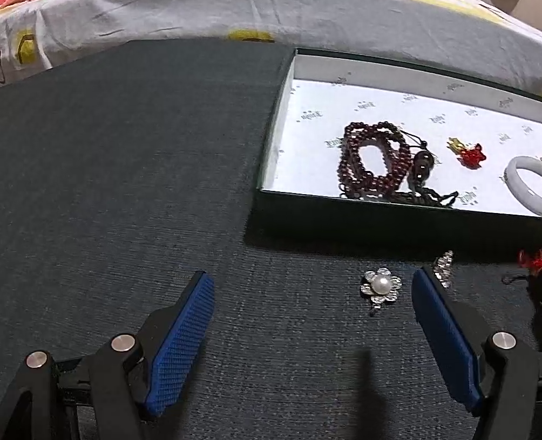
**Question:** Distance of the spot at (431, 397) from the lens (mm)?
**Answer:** 125 millimetres

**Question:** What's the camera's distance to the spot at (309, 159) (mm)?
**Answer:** 231 millimetres

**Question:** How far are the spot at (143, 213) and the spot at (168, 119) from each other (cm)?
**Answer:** 11.3 centimetres

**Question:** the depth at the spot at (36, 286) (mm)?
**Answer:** 159 millimetres

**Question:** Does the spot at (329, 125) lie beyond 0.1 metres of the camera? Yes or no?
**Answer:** Yes

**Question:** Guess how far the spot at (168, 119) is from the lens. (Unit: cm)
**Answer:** 27.5 centimetres

